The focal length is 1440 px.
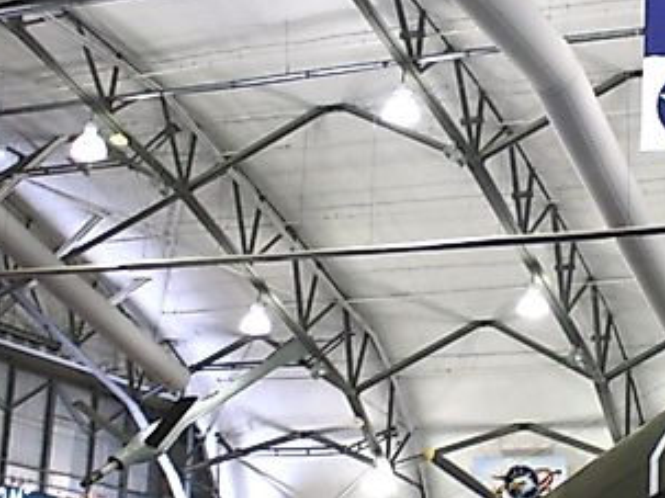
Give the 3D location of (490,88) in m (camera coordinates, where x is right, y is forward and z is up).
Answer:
(2.96, 26.87, 3.00)

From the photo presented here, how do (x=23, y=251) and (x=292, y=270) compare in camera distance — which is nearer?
(x=23, y=251)

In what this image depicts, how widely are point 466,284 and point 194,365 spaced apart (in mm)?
7625

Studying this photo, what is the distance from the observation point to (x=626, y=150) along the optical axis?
26306 millimetres

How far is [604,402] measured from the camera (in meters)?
30.7

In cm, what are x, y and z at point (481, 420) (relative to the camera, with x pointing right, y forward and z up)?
(354, 3405, -407)

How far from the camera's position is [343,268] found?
109ft

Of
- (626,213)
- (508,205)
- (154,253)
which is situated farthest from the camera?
(154,253)

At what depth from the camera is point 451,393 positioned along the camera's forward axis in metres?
34.2

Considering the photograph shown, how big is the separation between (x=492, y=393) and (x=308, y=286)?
501 centimetres

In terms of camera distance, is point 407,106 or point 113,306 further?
point 113,306

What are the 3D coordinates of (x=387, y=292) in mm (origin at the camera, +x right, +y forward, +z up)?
(1273, 33256, -1009)

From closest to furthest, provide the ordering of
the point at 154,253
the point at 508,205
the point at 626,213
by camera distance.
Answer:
the point at 626,213 < the point at 508,205 < the point at 154,253

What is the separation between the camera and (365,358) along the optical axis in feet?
113

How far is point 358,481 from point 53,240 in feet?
30.5

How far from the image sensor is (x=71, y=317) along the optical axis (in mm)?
35141

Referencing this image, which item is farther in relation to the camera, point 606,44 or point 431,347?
point 431,347

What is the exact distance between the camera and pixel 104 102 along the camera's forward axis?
27.7 meters

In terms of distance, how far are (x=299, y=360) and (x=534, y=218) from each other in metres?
6.81

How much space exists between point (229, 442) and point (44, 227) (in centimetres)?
743

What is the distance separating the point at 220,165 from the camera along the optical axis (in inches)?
1158

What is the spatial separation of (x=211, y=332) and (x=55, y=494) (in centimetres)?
516

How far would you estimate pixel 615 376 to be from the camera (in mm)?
30948
